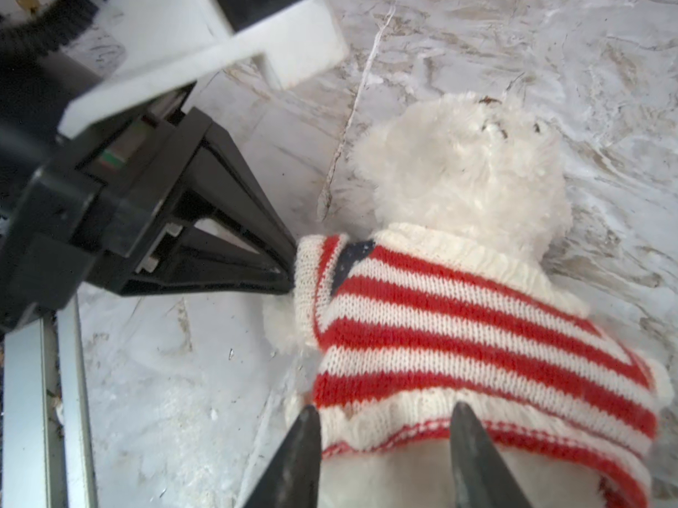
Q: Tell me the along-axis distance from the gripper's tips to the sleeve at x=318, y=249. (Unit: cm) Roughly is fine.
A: 9 cm forward.
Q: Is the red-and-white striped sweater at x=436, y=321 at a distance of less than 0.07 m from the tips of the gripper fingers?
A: Yes
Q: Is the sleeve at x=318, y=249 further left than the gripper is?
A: Yes
